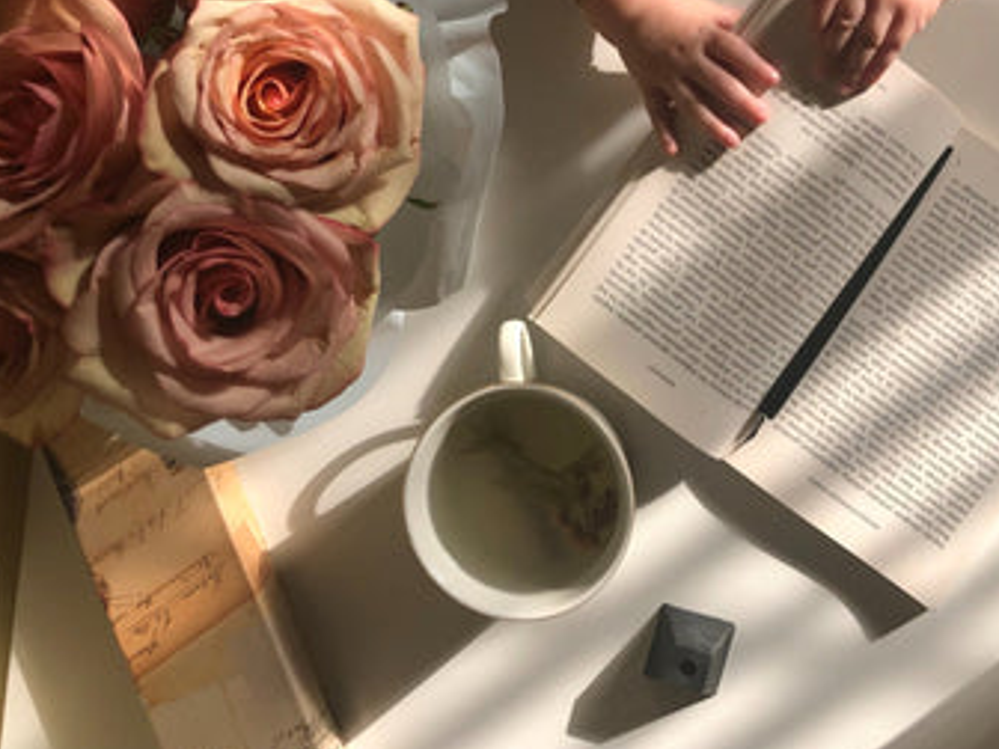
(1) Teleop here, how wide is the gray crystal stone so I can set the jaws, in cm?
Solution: 3.8 centimeters or so.
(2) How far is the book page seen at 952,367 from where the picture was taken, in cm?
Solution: The camera is 70.6 centimeters from the book page seen at 952,367.
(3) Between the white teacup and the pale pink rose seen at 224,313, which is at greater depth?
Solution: The white teacup is further.
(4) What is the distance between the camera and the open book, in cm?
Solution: Its depth is about 70.8 centimeters.
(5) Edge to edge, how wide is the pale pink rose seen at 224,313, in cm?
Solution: I'd say 8.8 centimeters.
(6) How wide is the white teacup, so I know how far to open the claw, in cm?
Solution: Approximately 9.1 centimeters.
